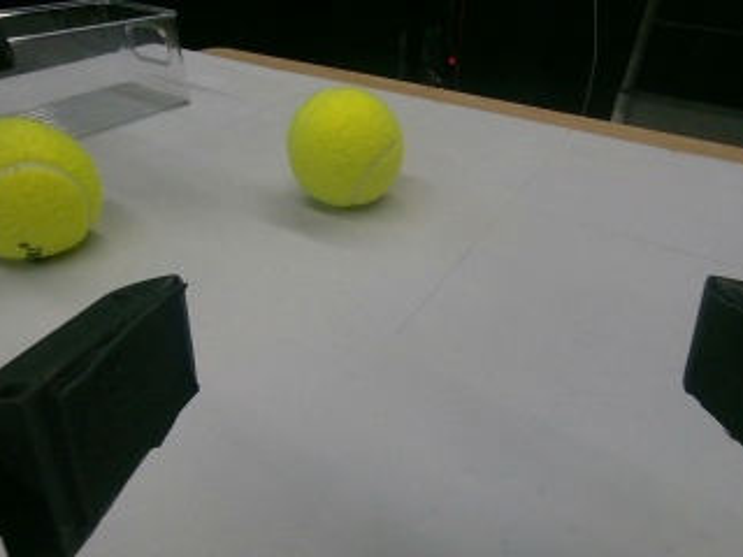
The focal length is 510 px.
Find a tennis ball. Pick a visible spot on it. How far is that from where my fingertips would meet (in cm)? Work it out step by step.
Where the fingertips would meet: pixel (436, 307), depth: about 11.2 cm
Tennis ball: pixel (15, 175), depth: about 21.6 cm
Ahead = object depth - fingertip depth = 21.6 - 11.2 = 10.4 cm
Right of the fingertips: about -17.3 cm
Down from the fingertips: about -5.1 cm
Straight-line distance = sqrt(ahead^2 + right^2 + down^2) = sqrt(10.4^2 + (-17.3)^2 + (-5.1)^2) = 20.8 cm
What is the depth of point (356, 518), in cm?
15.0
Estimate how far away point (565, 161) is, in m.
0.362
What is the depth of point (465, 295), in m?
0.235
